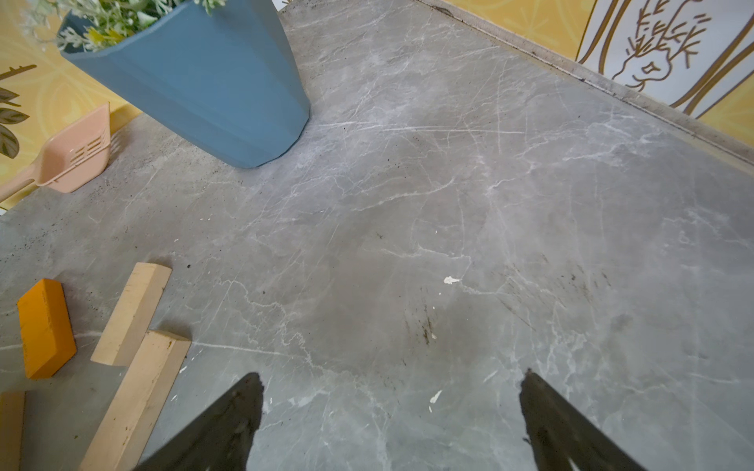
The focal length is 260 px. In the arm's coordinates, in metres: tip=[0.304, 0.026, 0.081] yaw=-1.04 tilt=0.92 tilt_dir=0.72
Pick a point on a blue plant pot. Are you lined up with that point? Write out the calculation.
Blue plant pot: pixel (208, 72)
Going straight down, the gripper lands at: (415, 380)
Gap right in the image ≈ -0.116 m
Gap up in the image ≈ 0.169 m
Image right, in the arm's axes = (cos(yaw), sin(yaw)) = (cos(-1.04), sin(-1.04)) = (0.506, -0.862)
Image up, in the arm's axes = (-sin(yaw), cos(yaw)) = (0.862, 0.506)
Move = gap right · image right + gap up · image up = -0.116 · (0.506, -0.862) + 0.169 · (0.862, 0.506) = (0.087, 0.186) m
New position = tip + move = (0.304, 0.026) + (0.087, 0.186) = (0.391, 0.212) m
Distance to move = √(0.087² + 0.186²) = 0.205 m
Lined up (within 0.02 m)? 0.205 ≥ 0.02, so no
